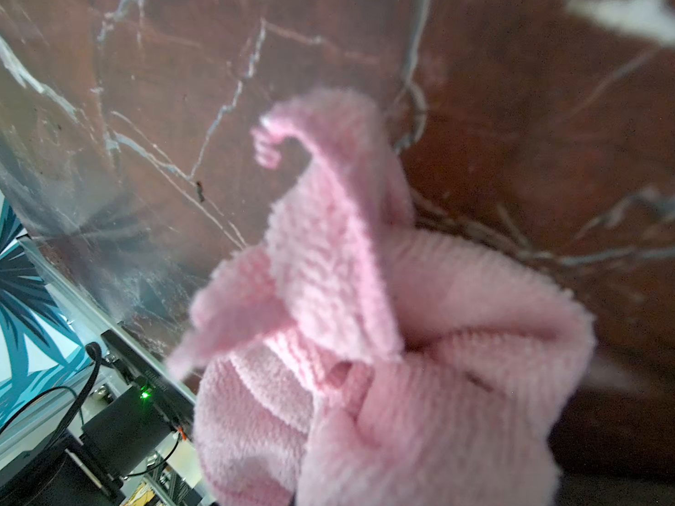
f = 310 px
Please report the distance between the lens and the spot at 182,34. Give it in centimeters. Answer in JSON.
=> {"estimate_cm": 8.7}
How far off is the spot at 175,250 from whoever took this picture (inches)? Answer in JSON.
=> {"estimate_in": 6.4}
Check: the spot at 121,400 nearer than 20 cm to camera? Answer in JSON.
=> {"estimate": false}
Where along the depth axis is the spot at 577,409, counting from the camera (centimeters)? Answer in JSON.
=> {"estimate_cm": 7.1}
